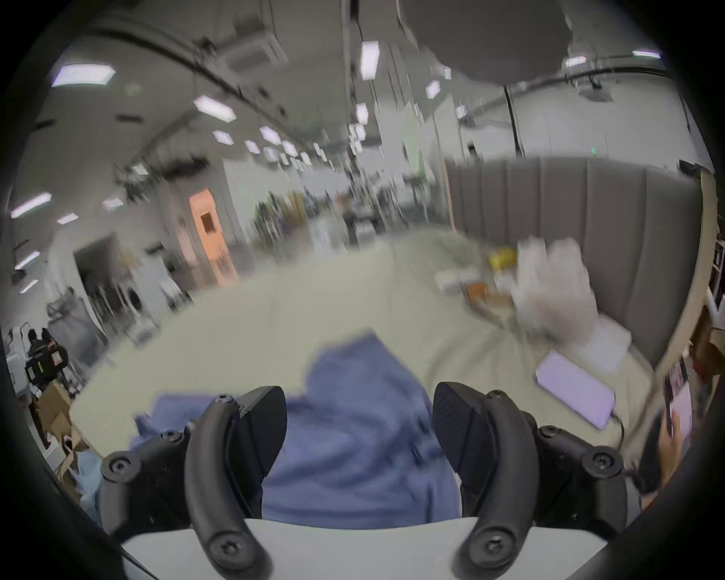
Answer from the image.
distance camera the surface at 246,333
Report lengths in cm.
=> about 58.4 centimeters
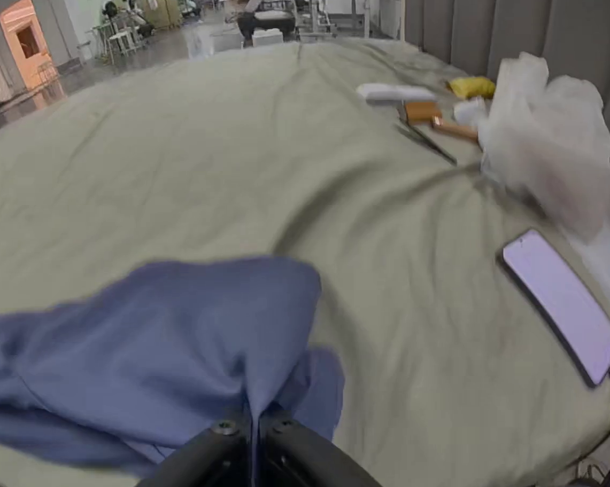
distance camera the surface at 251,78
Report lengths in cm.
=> about 61.0 centimeters
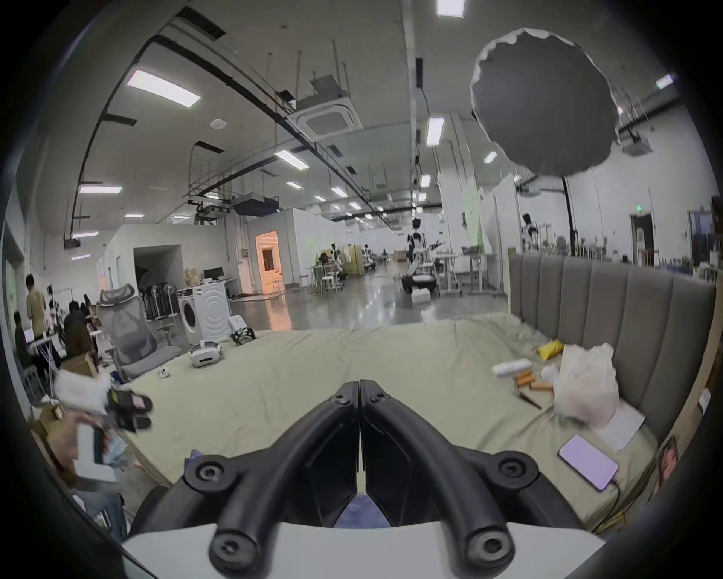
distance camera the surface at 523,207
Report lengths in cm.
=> about 712.5 centimeters
